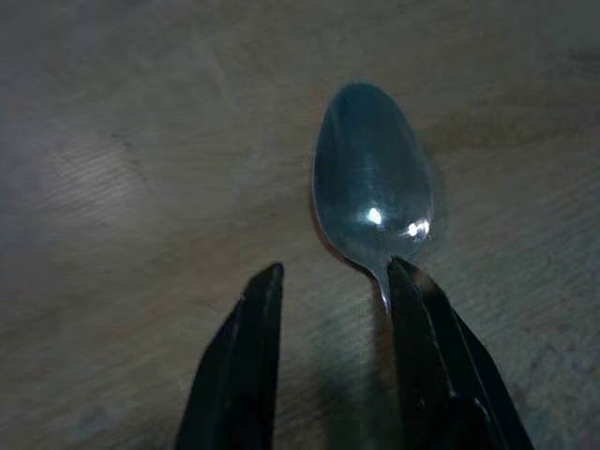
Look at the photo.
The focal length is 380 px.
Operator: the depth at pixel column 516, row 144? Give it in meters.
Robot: approximately 0.137 meters
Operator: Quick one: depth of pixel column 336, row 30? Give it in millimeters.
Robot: approximately 156 millimeters
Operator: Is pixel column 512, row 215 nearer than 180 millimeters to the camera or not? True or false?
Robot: true
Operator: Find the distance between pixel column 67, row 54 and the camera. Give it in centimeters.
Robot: approximately 15.9 centimeters
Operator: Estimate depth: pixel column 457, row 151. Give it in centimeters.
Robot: approximately 13.7 centimeters
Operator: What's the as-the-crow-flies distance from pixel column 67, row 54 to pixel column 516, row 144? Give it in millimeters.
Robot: approximately 180 millimeters
